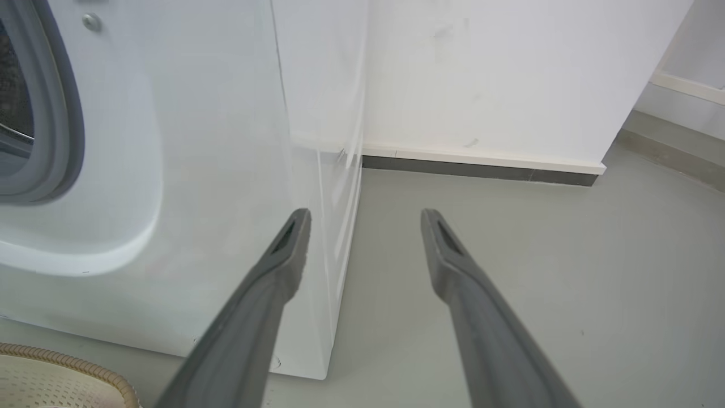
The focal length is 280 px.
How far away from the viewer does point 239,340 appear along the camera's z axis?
63mm

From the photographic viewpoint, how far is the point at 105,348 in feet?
1.389

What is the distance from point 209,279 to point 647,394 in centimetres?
63.5

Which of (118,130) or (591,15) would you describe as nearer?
(118,130)

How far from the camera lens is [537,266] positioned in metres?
0.583

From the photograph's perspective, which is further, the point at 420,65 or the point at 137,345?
the point at 420,65

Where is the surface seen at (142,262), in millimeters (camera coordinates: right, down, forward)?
(-188, 53, 235)

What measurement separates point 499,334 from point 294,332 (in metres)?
0.279

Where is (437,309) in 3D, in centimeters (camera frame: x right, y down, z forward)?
(14.1, 19.8, 50.7)

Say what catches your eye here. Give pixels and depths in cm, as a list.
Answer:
- washing machine (199, 142): 15.1 cm

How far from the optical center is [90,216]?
9.40 inches

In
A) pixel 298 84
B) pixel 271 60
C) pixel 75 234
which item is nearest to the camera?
pixel 271 60

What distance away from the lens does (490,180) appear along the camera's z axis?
81.5 centimetres

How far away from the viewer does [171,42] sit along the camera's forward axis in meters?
0.119

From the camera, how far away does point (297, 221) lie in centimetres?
10.0

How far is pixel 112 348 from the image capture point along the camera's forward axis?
42.3cm

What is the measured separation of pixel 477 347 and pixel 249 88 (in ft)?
0.441

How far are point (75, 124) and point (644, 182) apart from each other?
4.063ft
